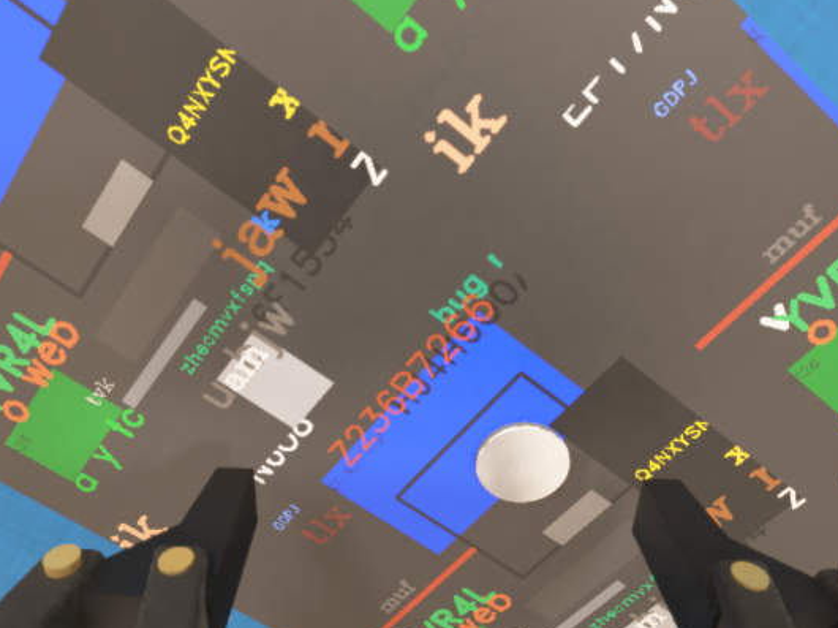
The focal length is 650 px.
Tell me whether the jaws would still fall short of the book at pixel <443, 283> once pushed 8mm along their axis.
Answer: yes
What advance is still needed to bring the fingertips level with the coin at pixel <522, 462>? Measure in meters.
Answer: 0.018m
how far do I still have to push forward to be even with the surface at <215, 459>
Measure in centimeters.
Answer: 2.0cm
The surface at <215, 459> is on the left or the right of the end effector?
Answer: left
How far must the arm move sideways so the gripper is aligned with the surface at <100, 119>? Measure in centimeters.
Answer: 5.7cm left
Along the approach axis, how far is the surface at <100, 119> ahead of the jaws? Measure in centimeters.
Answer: 1.9cm
